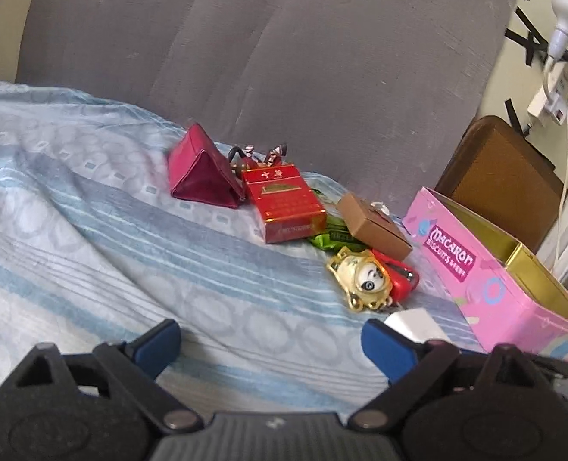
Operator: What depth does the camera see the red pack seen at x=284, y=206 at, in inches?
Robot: 10.6
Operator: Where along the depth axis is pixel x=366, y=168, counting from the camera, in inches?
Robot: 19.2
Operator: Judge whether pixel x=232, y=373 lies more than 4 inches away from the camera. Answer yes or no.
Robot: Yes.
